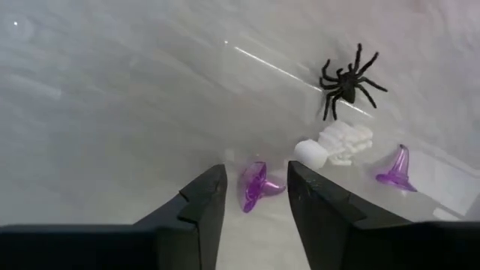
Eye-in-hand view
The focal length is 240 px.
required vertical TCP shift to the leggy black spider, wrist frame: Up: 42mm.
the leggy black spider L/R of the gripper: Right.
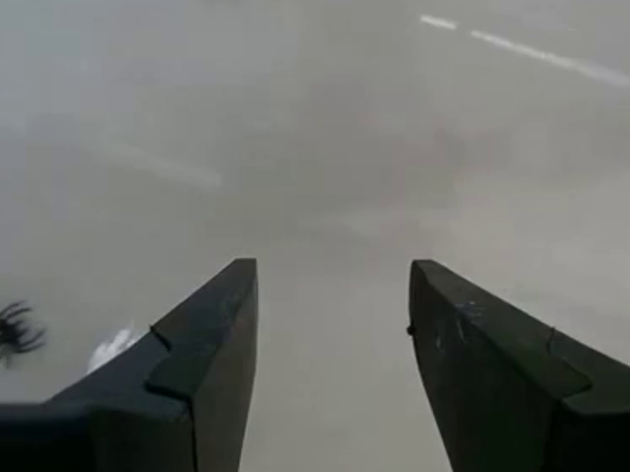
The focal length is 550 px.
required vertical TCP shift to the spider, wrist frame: Down: 92mm.
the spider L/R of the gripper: Left.
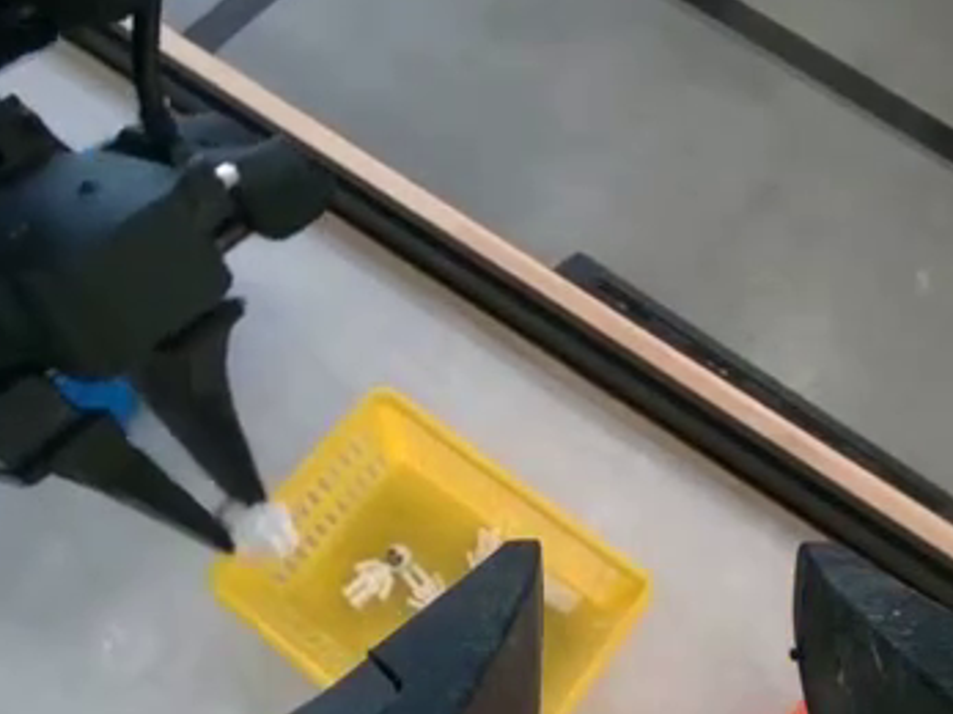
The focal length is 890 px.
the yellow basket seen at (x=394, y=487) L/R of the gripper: Left.
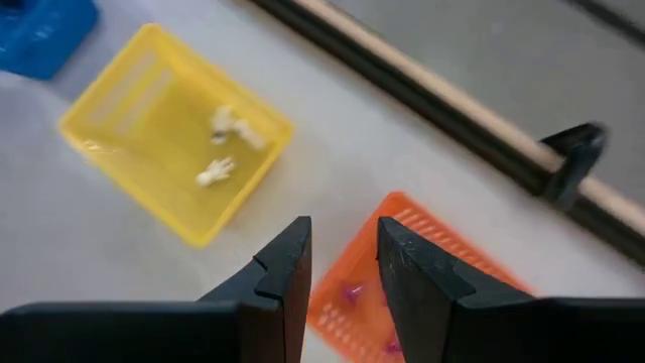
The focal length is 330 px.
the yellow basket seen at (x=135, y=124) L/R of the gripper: Left.
